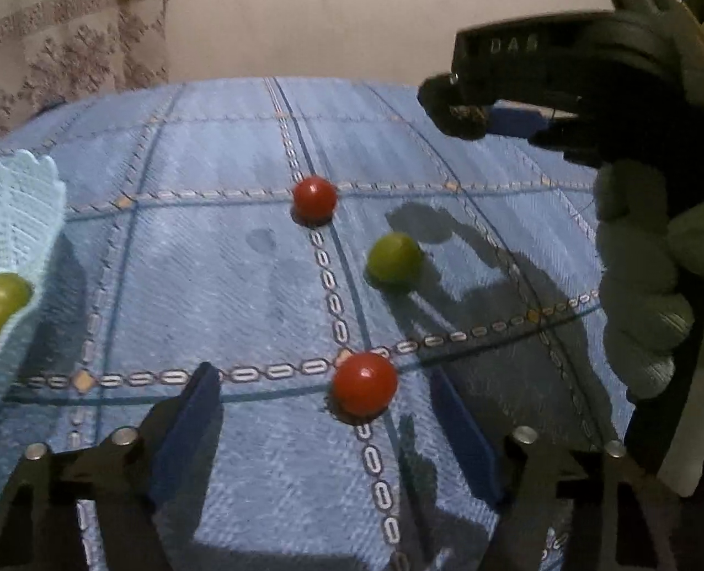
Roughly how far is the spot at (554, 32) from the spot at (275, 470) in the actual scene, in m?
approximately 0.179m
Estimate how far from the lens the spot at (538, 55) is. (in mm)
approximately 75mm
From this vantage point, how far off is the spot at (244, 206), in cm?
approximately 20.5cm
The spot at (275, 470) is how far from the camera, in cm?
approximately 11.6cm
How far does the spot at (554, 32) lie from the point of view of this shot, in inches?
approximately 2.6in
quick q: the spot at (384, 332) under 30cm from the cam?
yes
